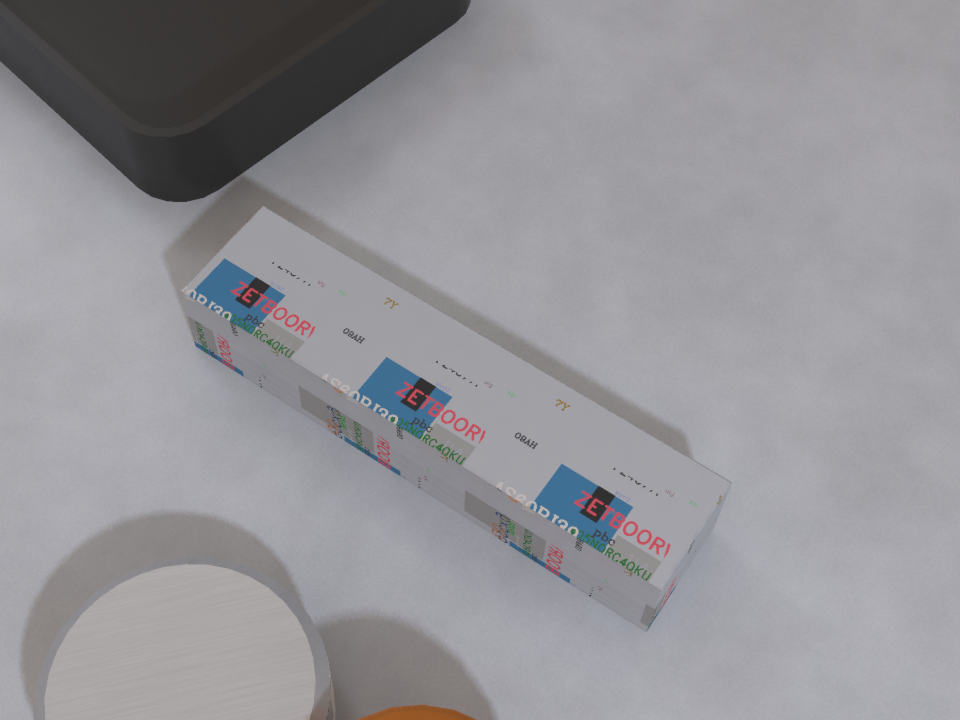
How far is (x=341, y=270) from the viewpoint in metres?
0.48

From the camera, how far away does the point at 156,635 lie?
41.7 centimetres

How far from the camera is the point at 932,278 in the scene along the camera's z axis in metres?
0.54

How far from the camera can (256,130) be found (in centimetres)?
54.0

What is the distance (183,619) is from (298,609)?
3.4cm

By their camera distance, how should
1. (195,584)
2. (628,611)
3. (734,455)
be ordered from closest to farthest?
(195,584)
(628,611)
(734,455)

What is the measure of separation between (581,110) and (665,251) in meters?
0.07

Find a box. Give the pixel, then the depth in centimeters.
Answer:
(457, 415), 45.6 centimeters

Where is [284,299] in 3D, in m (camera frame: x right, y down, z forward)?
(-0.065, -0.020, 0.477)

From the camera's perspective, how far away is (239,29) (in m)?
0.59

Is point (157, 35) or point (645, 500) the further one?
point (157, 35)

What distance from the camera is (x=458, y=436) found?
45.2 centimetres

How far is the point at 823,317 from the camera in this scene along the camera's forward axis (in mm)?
524

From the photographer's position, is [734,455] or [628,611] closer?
[628,611]

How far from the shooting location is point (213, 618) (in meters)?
0.42

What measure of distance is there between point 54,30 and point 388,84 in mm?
139

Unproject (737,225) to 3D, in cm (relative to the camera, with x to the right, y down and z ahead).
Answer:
(9.8, -5.1, 54.5)

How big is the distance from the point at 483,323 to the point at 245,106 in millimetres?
119
